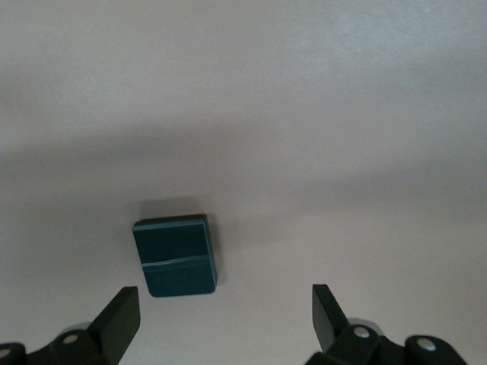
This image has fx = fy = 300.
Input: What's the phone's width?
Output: About 70 mm
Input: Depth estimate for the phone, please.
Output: About 281 mm
